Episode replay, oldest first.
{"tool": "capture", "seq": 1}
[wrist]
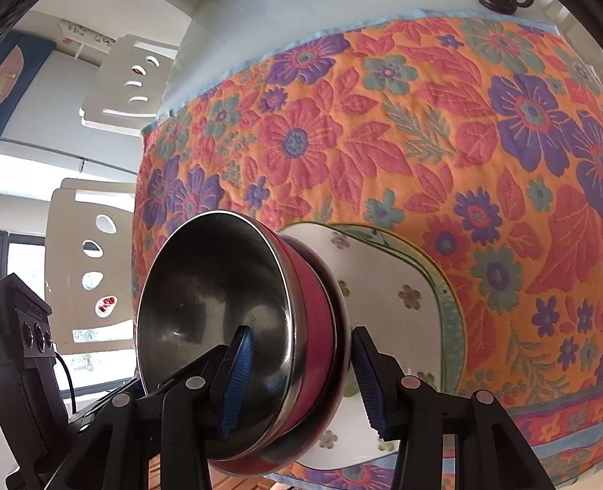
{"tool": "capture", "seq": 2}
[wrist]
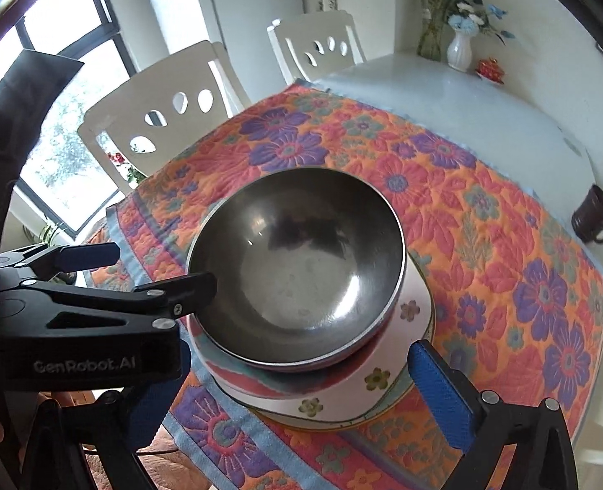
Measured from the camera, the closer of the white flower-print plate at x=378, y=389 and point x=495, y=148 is the white flower-print plate at x=378, y=389.
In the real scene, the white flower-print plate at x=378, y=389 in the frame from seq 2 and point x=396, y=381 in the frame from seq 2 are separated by 15 millimeters, point to point.
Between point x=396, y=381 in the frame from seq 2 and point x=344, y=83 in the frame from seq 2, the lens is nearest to point x=396, y=381 in the frame from seq 2.
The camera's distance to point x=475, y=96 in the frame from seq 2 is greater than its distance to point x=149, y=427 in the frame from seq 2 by 412 millimeters.
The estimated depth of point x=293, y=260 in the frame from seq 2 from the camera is 159 millimeters.
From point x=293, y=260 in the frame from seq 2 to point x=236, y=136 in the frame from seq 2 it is 293 millimeters.
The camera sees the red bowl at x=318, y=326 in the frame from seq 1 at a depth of 96 millimeters.
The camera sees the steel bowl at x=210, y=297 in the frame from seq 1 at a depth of 151 millimeters.
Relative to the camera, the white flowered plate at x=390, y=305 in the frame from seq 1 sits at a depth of 145 millimeters.
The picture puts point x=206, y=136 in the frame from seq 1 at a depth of 298 millimeters.
